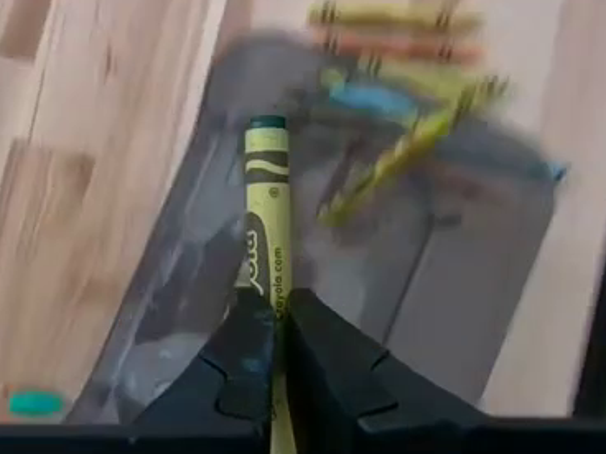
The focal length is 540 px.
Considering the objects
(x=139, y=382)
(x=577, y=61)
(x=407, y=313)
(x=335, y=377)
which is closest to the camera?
(x=335, y=377)

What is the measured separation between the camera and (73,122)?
10.22 inches

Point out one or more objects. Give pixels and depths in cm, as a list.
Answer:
- tray [470, 270]: 29.4 cm

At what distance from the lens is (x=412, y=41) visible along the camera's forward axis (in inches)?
11.49

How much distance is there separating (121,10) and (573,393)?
31.2 cm

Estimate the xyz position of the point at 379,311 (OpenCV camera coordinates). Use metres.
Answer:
(0.038, 0.044, 0.284)

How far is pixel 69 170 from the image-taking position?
0.258 m

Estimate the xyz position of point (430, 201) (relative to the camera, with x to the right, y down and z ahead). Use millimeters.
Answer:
(65, -13, 291)

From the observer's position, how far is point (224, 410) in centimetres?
6.0

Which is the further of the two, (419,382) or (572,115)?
(572,115)

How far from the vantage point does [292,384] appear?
88mm

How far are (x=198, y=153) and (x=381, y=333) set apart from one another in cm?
13.2

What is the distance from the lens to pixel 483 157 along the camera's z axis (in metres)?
0.297

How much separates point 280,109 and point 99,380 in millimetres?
167

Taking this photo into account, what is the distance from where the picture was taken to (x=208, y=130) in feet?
0.893

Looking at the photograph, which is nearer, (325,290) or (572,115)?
(325,290)

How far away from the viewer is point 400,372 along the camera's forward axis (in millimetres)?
73

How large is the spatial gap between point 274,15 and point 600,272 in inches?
8.68
